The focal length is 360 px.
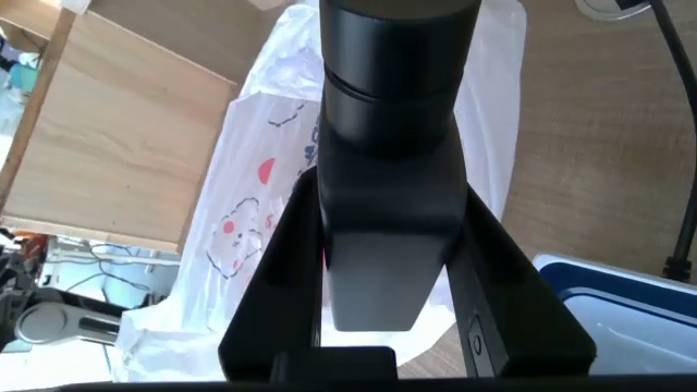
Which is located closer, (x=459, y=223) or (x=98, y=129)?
(x=459, y=223)

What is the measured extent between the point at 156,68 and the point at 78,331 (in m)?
1.023

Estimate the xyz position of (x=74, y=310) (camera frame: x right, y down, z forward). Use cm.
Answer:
(-88.4, 36.6, 114.1)

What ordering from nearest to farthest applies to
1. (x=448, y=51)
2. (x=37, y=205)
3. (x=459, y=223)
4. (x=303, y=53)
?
(x=448, y=51), (x=459, y=223), (x=303, y=53), (x=37, y=205)

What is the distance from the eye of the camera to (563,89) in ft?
0.803

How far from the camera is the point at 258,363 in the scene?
0.211 feet

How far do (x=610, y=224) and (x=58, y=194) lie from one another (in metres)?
0.702

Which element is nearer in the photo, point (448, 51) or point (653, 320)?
point (448, 51)

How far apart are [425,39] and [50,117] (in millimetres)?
660

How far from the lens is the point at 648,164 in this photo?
0.202m

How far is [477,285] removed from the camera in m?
0.081

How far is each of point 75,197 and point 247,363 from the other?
659 mm

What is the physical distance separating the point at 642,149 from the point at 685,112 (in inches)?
1.05

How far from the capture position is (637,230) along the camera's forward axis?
7.82 inches

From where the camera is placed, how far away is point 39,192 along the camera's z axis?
1.770 feet

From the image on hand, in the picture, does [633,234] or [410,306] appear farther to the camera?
[633,234]

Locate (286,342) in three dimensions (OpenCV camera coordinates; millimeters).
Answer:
(-12, 28, 68)

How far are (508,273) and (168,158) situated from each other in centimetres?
66.5

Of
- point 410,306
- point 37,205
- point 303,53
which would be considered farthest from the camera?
point 37,205

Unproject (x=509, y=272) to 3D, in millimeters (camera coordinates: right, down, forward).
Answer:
(38, 18, 83)

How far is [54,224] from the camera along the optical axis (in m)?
0.556

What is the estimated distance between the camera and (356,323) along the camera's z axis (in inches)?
5.82

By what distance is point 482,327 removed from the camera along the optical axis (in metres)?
0.078
